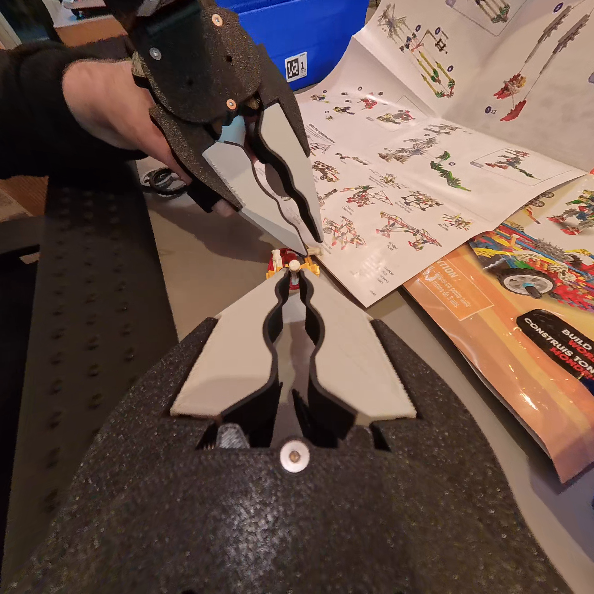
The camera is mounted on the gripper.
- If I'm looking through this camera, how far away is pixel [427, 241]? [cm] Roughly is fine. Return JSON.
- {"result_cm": 21}
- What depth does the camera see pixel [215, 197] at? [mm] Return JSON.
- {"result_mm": 189}
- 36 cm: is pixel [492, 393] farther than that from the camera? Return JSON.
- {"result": false}
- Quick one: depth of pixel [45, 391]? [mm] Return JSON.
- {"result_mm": 164}
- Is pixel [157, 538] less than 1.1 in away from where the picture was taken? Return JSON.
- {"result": false}
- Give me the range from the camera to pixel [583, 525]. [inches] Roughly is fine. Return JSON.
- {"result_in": 5}
